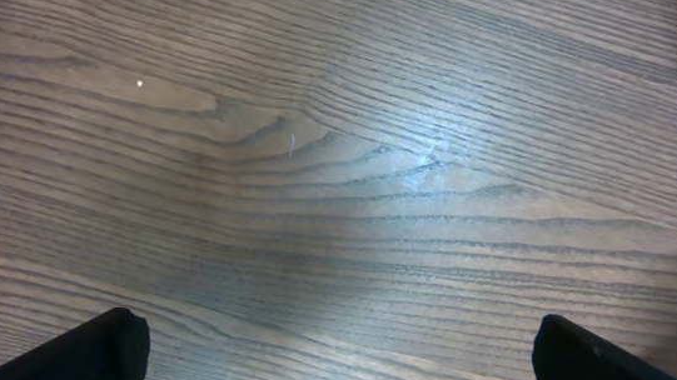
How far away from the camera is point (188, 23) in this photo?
0.746 ft

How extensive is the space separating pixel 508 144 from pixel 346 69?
106 mm

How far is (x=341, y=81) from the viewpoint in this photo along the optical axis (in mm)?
233

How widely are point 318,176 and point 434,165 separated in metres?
0.069

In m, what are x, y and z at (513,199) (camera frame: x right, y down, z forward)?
(0.105, 0.006, 0.243)

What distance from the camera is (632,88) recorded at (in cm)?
24.1

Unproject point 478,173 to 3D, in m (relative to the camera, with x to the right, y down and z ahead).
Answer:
(0.083, -0.010, 0.241)

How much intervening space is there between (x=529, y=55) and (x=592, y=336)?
20.0 centimetres

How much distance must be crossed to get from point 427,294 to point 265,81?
0.158 metres

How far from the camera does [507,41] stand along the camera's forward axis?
236mm

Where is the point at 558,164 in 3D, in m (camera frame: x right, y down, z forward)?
(0.132, -0.015, 0.243)

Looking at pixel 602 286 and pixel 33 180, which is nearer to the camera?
pixel 33 180

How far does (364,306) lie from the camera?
24.5 centimetres

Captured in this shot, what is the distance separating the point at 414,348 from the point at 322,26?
0.199 metres

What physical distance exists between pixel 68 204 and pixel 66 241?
0.072ft

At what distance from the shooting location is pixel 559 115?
0.240 m

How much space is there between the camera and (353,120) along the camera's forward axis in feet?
0.773

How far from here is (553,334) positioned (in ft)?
0.291

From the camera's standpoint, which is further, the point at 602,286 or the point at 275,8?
the point at 602,286

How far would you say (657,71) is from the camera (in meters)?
0.241
